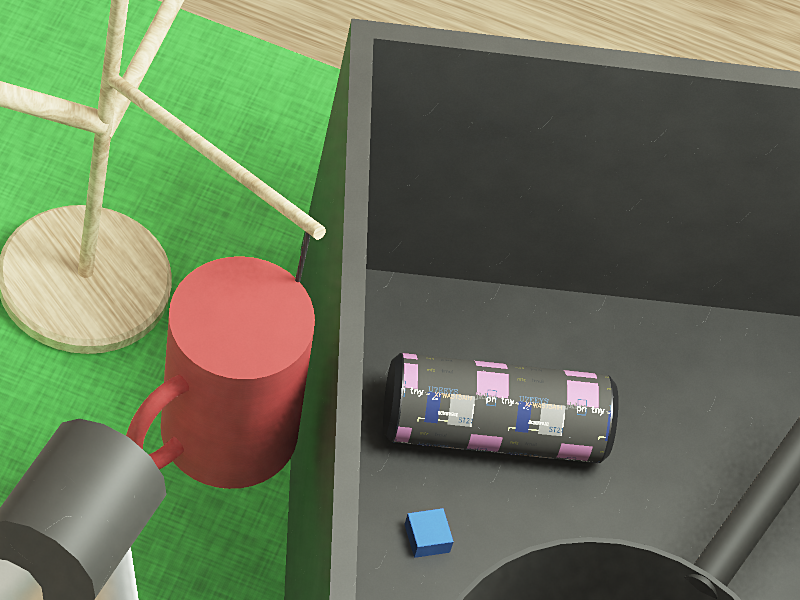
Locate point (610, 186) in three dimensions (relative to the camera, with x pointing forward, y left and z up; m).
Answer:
(1.847, -0.126, 0.068)

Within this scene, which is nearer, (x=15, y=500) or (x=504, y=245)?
(x=15, y=500)

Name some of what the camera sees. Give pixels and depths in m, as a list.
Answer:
- block [428, 533]: 1.799 m
- mug [232, 373]: 1.595 m

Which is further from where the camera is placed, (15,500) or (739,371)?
(739,371)

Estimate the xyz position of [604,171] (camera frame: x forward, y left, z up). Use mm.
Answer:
(1836, -121, 76)

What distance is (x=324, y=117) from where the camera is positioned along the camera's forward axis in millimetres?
1988

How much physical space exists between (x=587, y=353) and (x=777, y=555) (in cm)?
17.4

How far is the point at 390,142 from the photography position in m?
1.817

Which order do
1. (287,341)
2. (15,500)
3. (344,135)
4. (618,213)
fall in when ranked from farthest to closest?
1. (618,213)
2. (344,135)
3. (287,341)
4. (15,500)

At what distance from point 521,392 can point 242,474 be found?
215mm

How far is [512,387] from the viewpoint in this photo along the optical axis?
1.819 meters

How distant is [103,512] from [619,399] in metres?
0.677

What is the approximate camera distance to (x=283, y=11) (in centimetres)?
300.5

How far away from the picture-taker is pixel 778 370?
1924 mm

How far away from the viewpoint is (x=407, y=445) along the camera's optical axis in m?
1.848

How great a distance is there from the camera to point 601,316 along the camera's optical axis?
6.321 ft

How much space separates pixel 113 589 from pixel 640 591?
495 mm

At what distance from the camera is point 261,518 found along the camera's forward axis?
1.806 m
